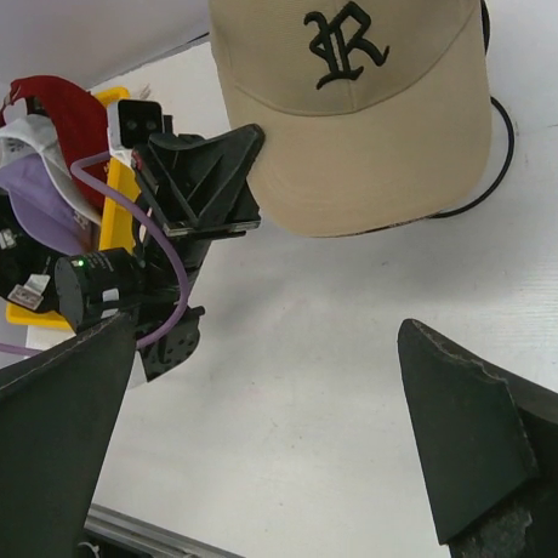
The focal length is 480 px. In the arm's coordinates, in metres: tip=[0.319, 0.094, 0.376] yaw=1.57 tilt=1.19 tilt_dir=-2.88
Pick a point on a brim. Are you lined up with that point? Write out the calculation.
Brim: pixel (380, 166)
Going straight down, the gripper lands at: (488, 363)
Gap right in the image ≈ -0.008 m
Gap up in the image ≈ 0.106 m
Image right, in the arm's axes = (cos(yaw), sin(yaw)) = (cos(1.57), sin(1.57)) = (0.001, 1.000)
Image up, in the arm's axes = (-sin(yaw), cos(yaw)) = (-1.000, 0.001)
Move = gap right * image right + gap up * image up = -0.008 * (0.001, 1.000) + 0.106 * (-1.000, 0.001) = (-0.106, -0.008) m
New position = tip + move = (0.319, 0.094) + (-0.106, -0.008) = (0.213, 0.086) m
Distance to move = sqrt((-0.106)^2 + (-0.008)^2) = 0.106 m
Lined up (within 0.02 m)? 0.106 >= 0.02, so no
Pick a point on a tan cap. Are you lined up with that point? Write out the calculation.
Tan cap: pixel (359, 72)
Going straight down, the gripper lands at: (488, 363)
Gap right in the image ≈ -0.006 m
Gap up in the image ≈ 0.152 m
Image right, in the arm's axes = (cos(yaw), sin(yaw)) = (cos(1.57), sin(1.57)) = (0.001, 1.000)
Image up, in the arm's axes = (-sin(yaw), cos(yaw)) = (-1.000, 0.001)
Move = gap right * image right + gap up * image up = -0.006 * (0.001, 1.000) + 0.152 * (-1.000, 0.001) = (-0.152, -0.006) m
New position = tip + move = (0.319, 0.094) + (-0.152, -0.006) = (0.167, 0.088) m
Distance to move = sqrt((-0.152)^2 + (-0.006)^2) = 0.152 m
Lined up (within 0.02 m)? 0.152 >= 0.02, so no
